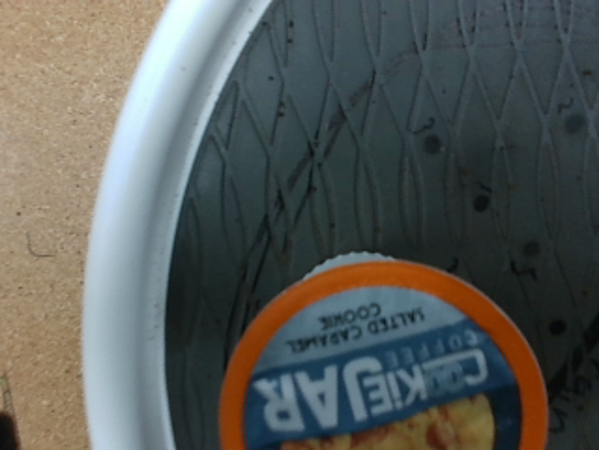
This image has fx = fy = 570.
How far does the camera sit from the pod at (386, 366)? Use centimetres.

8.7 cm

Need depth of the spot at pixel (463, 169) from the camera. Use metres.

0.127 m

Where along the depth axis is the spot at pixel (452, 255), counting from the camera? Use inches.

5.1 in

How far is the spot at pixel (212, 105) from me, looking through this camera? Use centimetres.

12.6 cm

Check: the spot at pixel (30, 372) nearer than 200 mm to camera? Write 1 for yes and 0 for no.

0

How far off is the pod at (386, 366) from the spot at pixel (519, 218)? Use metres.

0.059 m

